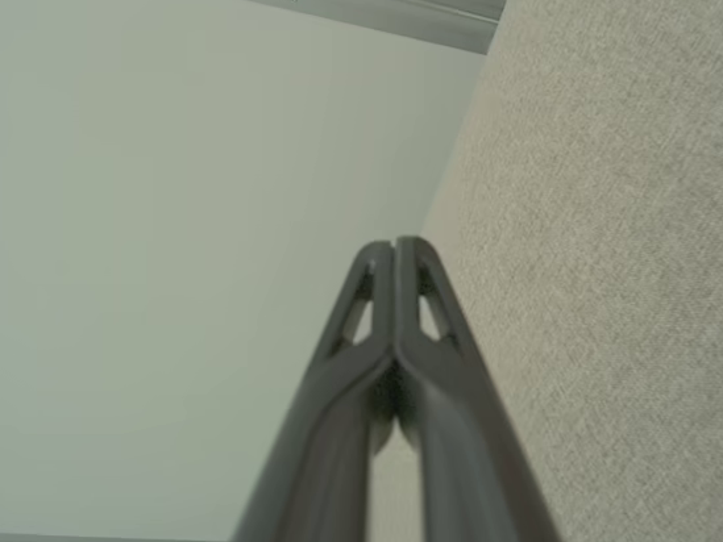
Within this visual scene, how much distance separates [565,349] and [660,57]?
110 mm

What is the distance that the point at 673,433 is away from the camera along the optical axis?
0.187 meters

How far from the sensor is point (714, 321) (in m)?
0.177

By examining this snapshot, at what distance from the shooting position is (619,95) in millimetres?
233

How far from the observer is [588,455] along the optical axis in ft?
0.728

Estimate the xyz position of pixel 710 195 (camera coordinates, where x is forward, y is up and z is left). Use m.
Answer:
(0.182, 0.021, -0.100)

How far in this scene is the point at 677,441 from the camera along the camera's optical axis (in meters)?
0.185

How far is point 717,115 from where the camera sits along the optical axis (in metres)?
0.184

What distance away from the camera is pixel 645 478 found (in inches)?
7.72

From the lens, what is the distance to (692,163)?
19.1 centimetres

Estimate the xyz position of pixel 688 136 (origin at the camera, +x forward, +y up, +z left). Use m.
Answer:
(0.195, 0.041, -0.101)

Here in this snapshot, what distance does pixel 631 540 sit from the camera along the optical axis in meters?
0.199

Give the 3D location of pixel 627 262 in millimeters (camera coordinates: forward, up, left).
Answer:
(215, 3, -88)
